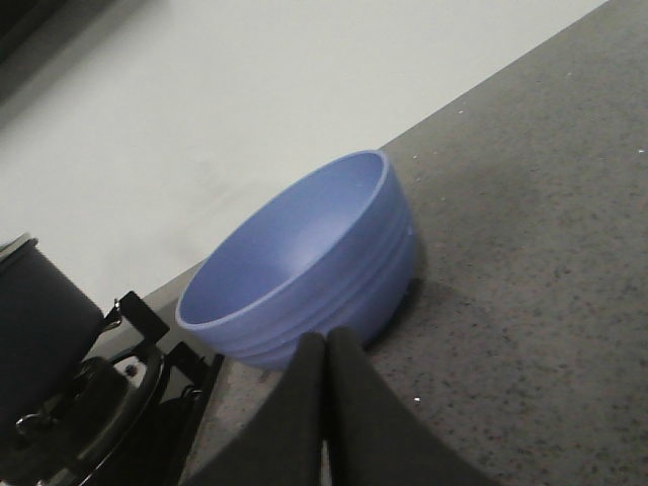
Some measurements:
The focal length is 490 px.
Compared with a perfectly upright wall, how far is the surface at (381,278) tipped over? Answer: ~18 deg.
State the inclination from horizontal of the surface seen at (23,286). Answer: ~88 deg.
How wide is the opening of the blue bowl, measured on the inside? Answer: ~154mm.
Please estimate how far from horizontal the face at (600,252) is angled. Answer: ~0 deg.
